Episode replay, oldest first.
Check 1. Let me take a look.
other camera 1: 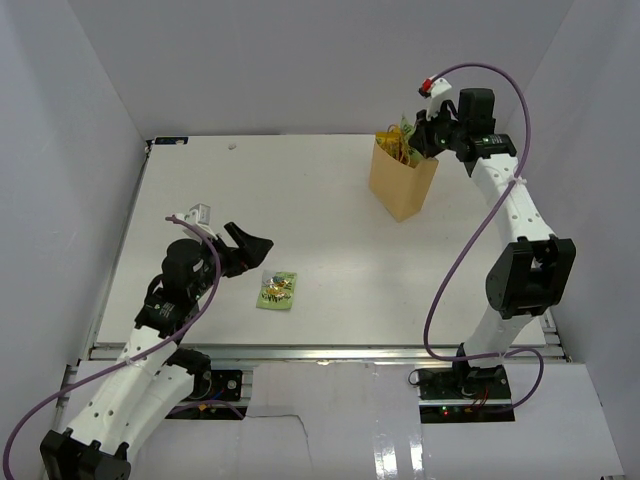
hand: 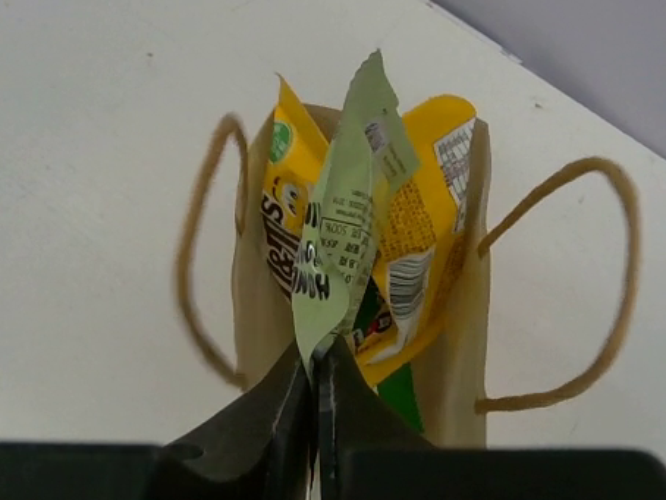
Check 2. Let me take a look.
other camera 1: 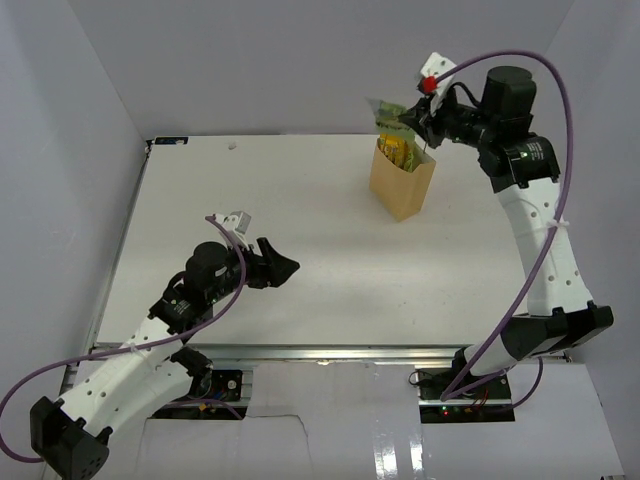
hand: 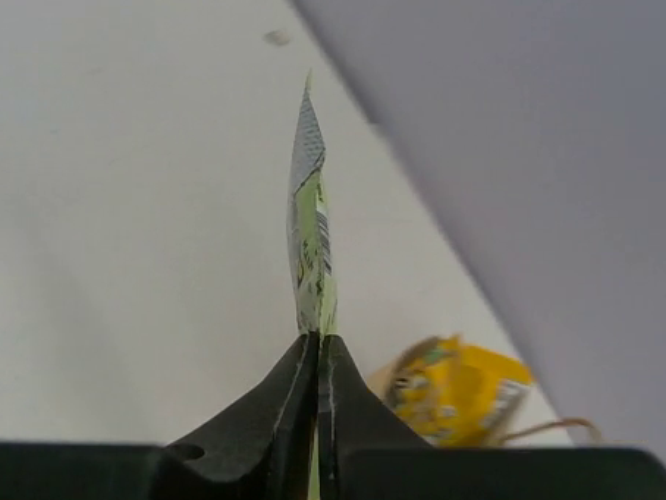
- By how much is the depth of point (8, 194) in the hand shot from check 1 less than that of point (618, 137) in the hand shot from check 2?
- 7.4 centimetres
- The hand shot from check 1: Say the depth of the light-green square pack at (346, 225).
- about 12.4 centimetres
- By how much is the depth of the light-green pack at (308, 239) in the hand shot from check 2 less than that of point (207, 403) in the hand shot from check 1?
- 24.8 centimetres
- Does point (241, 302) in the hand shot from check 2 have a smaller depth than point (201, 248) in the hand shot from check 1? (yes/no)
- no
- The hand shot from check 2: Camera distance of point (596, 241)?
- about 56.1 centimetres
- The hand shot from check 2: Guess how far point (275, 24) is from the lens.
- about 75.8 centimetres
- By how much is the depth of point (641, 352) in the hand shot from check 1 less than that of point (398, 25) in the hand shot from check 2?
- 28.9 centimetres
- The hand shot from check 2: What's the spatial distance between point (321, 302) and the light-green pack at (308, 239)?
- about 1.8 centimetres
